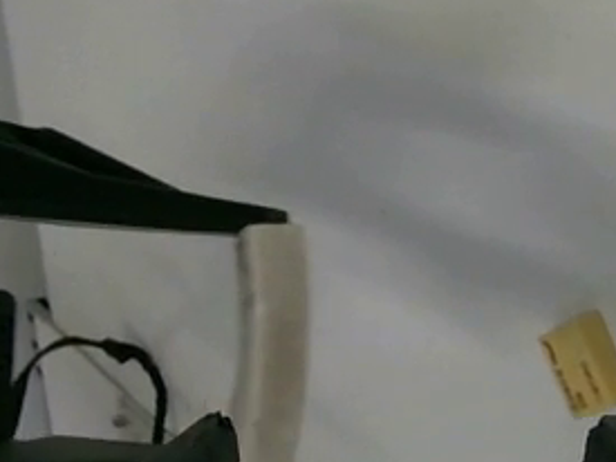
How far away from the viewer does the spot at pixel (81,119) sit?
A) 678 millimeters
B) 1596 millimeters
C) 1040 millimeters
A) 678 millimeters
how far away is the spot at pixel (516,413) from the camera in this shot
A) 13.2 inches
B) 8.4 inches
A) 13.2 inches
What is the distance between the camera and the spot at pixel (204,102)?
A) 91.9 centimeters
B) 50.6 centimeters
B) 50.6 centimeters
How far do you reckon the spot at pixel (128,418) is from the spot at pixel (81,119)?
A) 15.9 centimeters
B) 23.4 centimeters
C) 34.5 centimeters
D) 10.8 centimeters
B) 23.4 centimeters
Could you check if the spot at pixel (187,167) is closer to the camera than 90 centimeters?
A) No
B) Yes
B) Yes
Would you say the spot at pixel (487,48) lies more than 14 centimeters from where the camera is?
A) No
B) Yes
B) Yes
